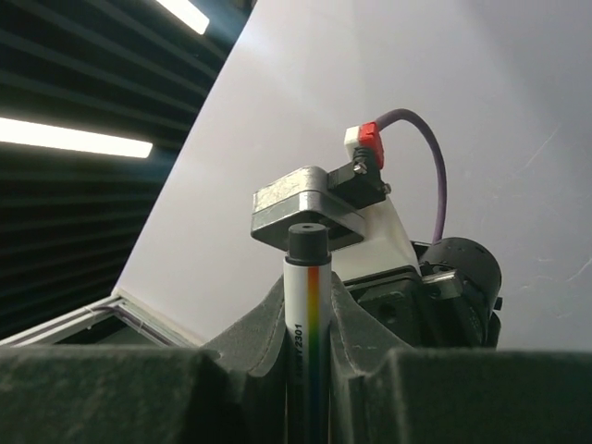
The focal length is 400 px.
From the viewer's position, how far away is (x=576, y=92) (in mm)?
672

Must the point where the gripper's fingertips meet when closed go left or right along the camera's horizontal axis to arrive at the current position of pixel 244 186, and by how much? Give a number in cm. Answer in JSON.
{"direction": "left", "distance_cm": 10.6}

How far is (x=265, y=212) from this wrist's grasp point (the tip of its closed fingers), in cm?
4.2

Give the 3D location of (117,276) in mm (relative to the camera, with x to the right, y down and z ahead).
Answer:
(-1491, 455, 3418)

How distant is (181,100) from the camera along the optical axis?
9.613 ft

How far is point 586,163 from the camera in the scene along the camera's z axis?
68.1 cm

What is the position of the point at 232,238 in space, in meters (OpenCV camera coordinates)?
(-0.135, 0.035, 0.870)

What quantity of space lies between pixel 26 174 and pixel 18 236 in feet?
1.321

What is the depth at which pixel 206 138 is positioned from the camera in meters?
0.860

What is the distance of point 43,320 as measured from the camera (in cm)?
285.3

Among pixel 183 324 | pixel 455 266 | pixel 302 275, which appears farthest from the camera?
pixel 183 324

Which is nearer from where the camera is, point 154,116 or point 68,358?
point 68,358

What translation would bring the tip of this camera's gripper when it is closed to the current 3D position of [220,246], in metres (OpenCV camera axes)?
(-0.162, 0.034, 0.731)

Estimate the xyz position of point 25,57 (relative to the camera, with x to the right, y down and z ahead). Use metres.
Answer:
(-1.197, -0.727, 1.821)

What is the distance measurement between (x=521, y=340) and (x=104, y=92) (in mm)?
2367

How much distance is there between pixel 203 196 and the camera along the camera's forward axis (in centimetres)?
87.6

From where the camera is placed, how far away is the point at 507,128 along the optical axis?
2.322 ft

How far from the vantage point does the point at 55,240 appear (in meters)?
2.596

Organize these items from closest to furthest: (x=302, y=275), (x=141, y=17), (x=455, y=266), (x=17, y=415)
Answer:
(x=17, y=415) < (x=302, y=275) < (x=455, y=266) < (x=141, y=17)

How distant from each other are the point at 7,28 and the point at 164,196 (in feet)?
4.626

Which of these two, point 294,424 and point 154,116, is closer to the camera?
point 294,424

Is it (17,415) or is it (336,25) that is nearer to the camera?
(17,415)

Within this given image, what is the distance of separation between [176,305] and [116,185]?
2.176 m

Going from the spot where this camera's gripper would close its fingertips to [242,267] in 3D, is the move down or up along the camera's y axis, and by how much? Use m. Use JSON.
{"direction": "down", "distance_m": 0.080}

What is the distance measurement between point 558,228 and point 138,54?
2365 mm

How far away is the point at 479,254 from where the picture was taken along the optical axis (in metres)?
0.254

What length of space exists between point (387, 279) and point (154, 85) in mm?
2761
